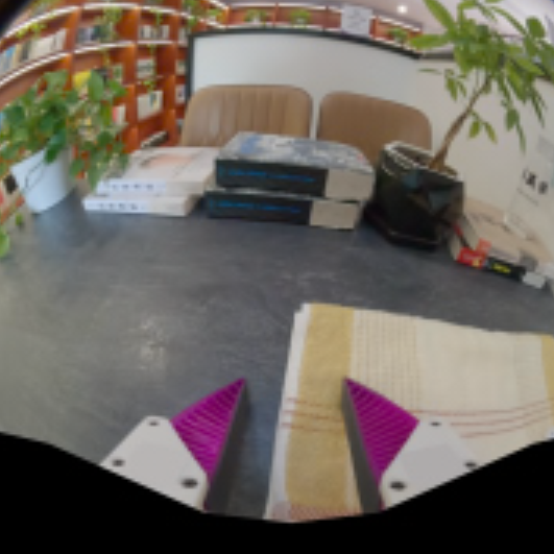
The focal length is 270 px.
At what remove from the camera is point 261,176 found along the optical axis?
325mm

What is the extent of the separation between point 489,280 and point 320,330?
0.282 m

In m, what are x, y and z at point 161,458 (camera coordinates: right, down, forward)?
(-0.042, 0.063, 0.073)

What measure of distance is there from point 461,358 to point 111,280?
0.374 meters

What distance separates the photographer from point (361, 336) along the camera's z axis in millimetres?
227

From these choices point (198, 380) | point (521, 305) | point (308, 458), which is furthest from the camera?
point (521, 305)

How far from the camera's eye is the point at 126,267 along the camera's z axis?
0.940ft

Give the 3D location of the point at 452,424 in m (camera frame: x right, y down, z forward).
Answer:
(0.137, 0.118, 0.159)

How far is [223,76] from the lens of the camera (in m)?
1.093

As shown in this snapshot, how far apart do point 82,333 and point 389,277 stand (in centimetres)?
33.8

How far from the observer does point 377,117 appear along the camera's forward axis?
72.4 centimetres

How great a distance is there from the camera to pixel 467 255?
315mm

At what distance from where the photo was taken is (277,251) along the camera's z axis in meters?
0.319

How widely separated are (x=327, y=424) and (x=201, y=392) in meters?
0.096

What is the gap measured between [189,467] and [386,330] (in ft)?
0.672

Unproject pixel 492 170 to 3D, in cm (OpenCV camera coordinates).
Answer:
(61.6, -30.8, 55.3)

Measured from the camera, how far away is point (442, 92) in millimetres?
763

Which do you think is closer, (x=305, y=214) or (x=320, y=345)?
(x=320, y=345)

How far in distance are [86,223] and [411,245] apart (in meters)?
0.492

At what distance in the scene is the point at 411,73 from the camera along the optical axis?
0.932m

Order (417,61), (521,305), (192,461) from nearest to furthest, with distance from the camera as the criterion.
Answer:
(192,461) → (521,305) → (417,61)

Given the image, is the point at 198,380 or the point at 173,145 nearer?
the point at 198,380

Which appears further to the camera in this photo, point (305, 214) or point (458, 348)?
point (305, 214)
